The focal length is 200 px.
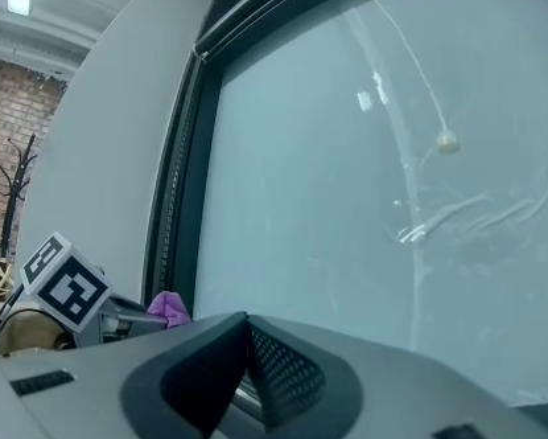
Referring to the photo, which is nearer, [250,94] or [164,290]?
[164,290]

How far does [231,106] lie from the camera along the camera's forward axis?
448mm

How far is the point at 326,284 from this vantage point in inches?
9.70

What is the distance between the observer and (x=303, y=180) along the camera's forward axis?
29.6 cm

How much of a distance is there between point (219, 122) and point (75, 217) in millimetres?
407

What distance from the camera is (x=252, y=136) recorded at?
1.250ft

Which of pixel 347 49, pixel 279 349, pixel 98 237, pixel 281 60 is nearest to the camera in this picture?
pixel 279 349

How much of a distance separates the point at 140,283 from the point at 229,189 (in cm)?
30.5

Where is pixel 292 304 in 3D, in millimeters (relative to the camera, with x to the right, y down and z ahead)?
(27, 118, 268)

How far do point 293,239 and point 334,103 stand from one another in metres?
0.219

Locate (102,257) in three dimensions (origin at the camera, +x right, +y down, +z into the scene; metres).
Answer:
(-0.367, 0.084, 0.333)

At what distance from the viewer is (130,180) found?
15.21 inches

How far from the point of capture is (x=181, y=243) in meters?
0.398

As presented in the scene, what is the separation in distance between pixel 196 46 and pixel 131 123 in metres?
0.311

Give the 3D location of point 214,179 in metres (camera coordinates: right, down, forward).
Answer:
(-0.134, -0.092, 0.434)

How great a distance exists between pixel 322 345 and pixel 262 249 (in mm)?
250

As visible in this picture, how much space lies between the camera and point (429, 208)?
0.631 ft

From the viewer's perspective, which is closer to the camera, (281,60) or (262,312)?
(262,312)

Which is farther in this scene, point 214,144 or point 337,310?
point 214,144

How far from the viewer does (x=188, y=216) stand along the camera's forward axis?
0.416 metres

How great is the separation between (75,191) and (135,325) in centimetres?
33.0

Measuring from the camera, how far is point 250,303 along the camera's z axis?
1.018 ft

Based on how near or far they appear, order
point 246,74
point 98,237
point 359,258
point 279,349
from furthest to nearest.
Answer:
point 246,74, point 98,237, point 359,258, point 279,349
